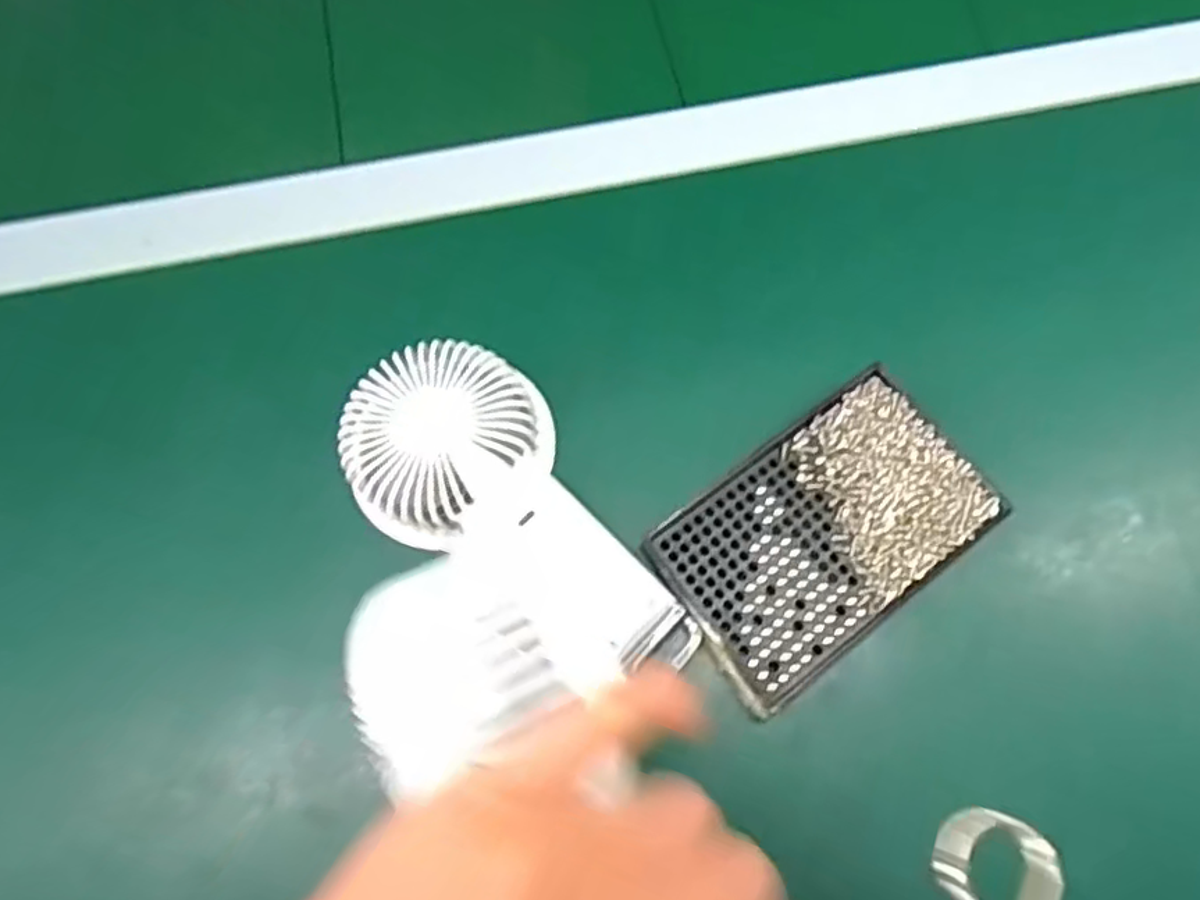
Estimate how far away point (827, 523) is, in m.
0.348
